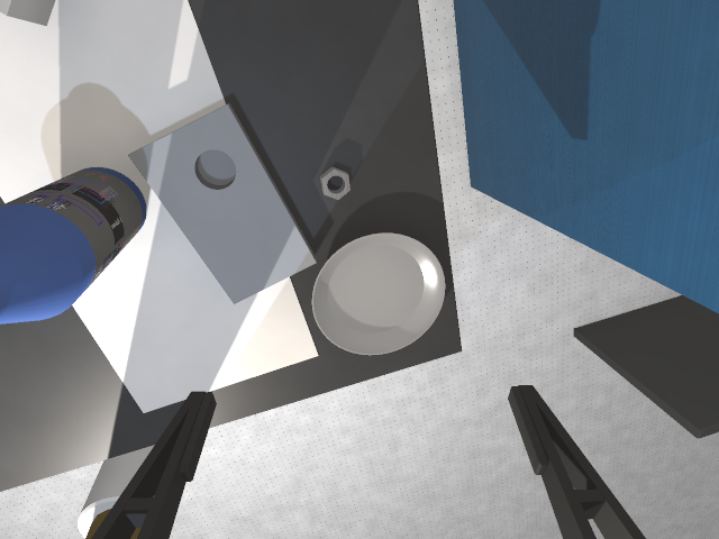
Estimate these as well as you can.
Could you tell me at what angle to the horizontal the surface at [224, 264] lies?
Around 0°
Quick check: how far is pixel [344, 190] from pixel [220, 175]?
Around 113 mm
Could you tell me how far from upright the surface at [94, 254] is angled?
Around 0°
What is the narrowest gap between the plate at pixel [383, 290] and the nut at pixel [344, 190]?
Around 42 mm
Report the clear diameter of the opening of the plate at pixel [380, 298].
Around 143 mm
